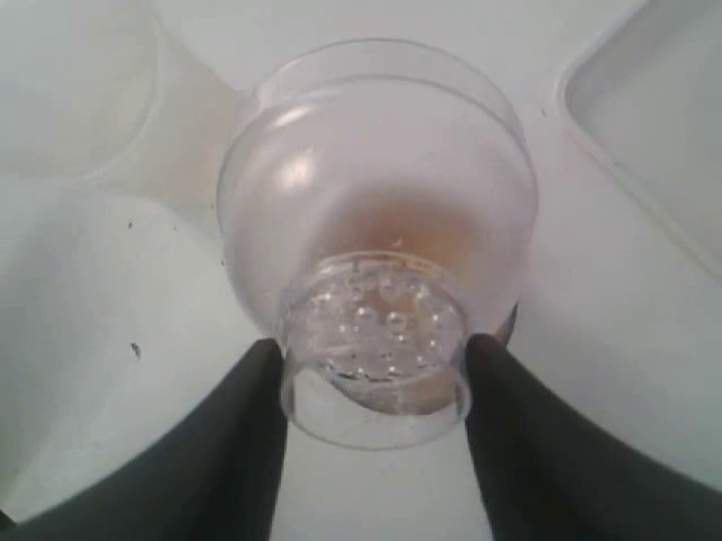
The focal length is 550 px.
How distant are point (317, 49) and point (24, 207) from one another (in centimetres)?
23.2

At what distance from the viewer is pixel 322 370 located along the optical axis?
10.4 cm

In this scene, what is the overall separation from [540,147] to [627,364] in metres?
0.143

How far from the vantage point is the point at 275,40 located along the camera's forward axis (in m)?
0.375

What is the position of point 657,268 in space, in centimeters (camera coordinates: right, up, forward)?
(18.0, -1.4, 33.9)

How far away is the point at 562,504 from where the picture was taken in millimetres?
62

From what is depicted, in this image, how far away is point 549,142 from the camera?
350mm

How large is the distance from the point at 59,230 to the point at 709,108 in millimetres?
427

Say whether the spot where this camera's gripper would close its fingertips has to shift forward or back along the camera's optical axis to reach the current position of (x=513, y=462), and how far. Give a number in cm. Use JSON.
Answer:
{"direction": "back", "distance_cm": 3.4}

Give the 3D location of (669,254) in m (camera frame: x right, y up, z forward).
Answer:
(0.187, -0.005, 0.339)

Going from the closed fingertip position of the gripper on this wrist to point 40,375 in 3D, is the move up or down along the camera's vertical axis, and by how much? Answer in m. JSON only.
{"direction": "down", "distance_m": 0.055}

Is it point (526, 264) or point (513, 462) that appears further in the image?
point (526, 264)

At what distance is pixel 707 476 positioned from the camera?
0.328m

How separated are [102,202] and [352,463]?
363 mm

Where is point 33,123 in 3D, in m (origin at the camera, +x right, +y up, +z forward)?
(-0.161, 0.060, 0.277)

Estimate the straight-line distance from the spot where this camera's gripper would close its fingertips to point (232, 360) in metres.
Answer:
0.265

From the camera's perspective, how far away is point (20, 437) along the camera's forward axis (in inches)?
15.00

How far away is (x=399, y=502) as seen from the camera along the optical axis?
0.207ft

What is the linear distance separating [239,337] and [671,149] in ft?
0.969

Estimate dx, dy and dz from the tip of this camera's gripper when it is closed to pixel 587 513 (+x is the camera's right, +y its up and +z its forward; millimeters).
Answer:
(23, 5, -61)

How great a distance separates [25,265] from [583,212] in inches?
14.73

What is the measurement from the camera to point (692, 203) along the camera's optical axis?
338 millimetres

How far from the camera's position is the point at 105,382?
0.377 m
